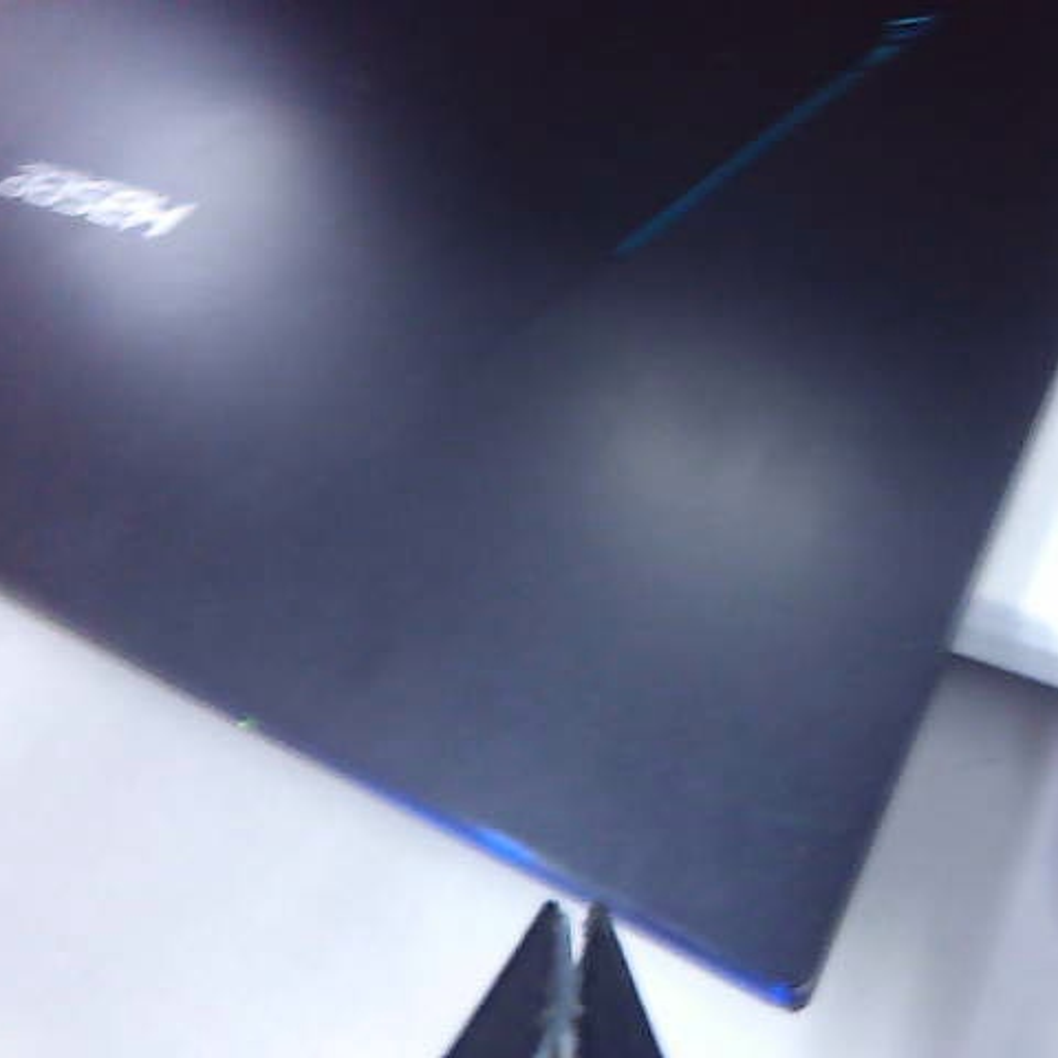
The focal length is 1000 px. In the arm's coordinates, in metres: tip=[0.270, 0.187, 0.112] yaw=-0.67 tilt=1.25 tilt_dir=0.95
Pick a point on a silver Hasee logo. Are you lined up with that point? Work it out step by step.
Silver Hasee logo: at (120, 208)
Where the gripper would land, going straight down: (598, 959)
Offset right in the picture ≈ -0.100 m
Offset up in the picture ≈ 0.138 m
Picture right, in the arm's axes = (cos(yaw), sin(yaw)) = (cos(-0.67), sin(-0.67)) = (0.784, -0.621)
Picture up, in the arm's axes = (-sin(yaw), cos(yaw)) = (0.621, 0.784)
Move = offset right · picture right + offset up · picture up = -0.100 · (0.784, -0.621) + 0.138 · (0.621, 0.784) = (0.007, 0.170) m
Target = tip + move = (0.270, 0.187) + (0.007, 0.170) = (0.277, 0.357) m
Distance to move = √(0.007² + 0.170²) = 0.170 m
Lined up (within 0.02 m)? 0.170 ≥ 0.02, so no
